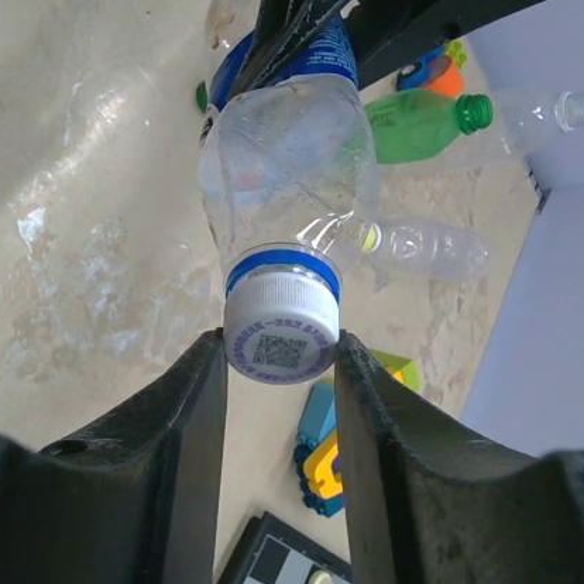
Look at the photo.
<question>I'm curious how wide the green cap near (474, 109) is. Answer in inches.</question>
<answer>approx. 1.1 in</answer>
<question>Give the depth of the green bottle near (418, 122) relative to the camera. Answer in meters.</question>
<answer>approx. 0.452 m</answer>
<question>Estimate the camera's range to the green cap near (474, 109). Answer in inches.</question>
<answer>approx. 16.9 in</answer>
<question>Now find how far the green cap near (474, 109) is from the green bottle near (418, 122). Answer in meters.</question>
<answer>approx. 0.045 m</answer>
